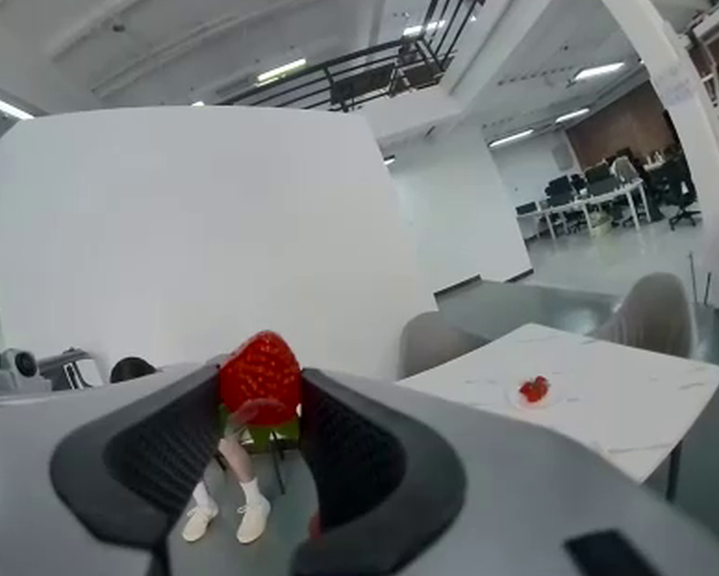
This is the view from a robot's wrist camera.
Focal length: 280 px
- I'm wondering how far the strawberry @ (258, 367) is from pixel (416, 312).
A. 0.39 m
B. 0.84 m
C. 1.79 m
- C.
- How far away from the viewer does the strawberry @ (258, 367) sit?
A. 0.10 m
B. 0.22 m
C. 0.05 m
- A.
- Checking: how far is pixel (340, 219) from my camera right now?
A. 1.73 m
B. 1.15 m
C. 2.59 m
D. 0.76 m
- A.
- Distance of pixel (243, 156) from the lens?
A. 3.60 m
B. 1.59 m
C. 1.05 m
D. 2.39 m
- B.
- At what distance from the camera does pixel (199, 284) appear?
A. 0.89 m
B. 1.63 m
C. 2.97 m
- B.
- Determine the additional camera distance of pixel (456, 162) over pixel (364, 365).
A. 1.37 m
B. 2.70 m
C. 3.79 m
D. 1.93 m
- B.
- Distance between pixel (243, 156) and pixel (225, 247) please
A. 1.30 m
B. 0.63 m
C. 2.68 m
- B.
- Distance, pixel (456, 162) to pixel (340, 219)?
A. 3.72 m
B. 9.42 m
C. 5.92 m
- A.
